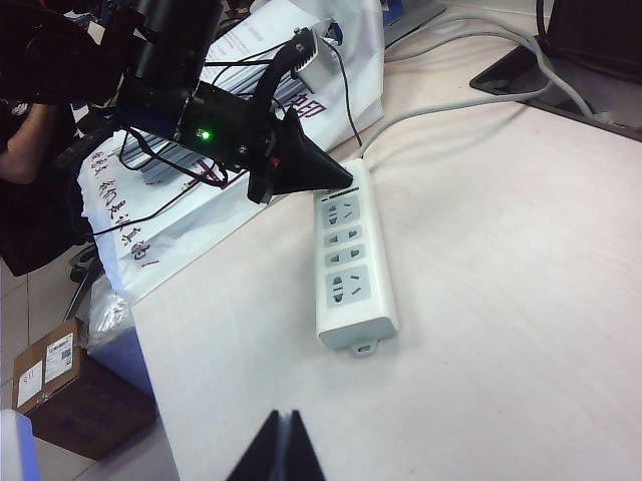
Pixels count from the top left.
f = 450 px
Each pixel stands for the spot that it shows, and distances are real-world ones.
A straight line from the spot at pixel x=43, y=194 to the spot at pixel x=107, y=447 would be 74.6 centimeters long.
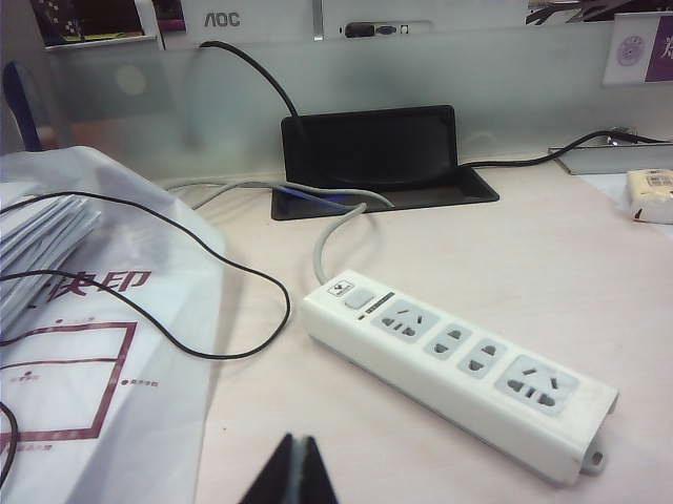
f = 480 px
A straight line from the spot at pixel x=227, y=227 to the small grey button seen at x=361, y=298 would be 24.3 centimeters long.
